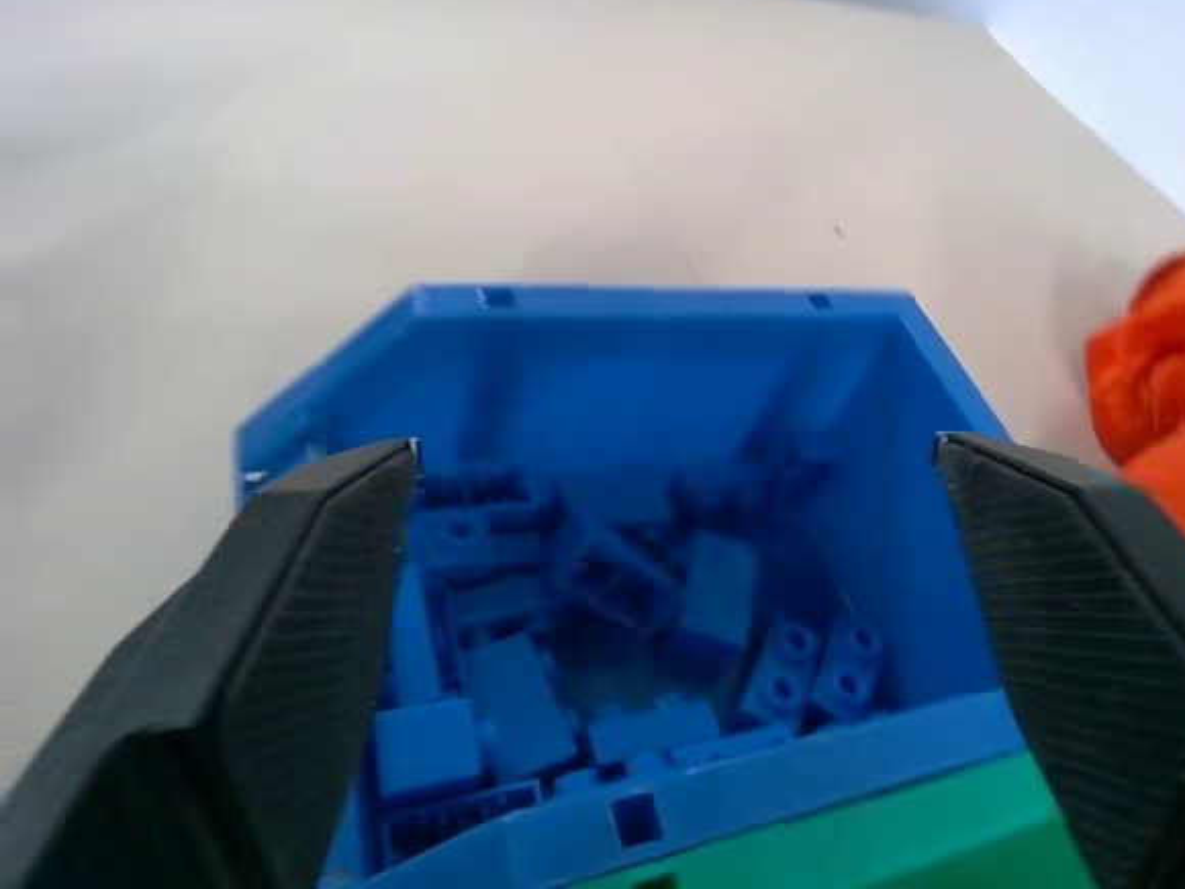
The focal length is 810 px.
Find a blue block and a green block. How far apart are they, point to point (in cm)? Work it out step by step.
Blue block: pixel (430, 744), depth ≈ 15.6 cm
Green block: pixel (920, 853), depth ≈ 12.7 cm
Offset across the image ≈ 8.5 cm
Depth offset = 15.6 − 12.7 = 2.9 cm
Total distance = √(offset across the image² + depth offset²) = √(8.5² + 2.9²) = 9.0 cm
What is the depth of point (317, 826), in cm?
6.9
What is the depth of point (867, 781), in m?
0.134
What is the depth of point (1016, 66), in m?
0.685
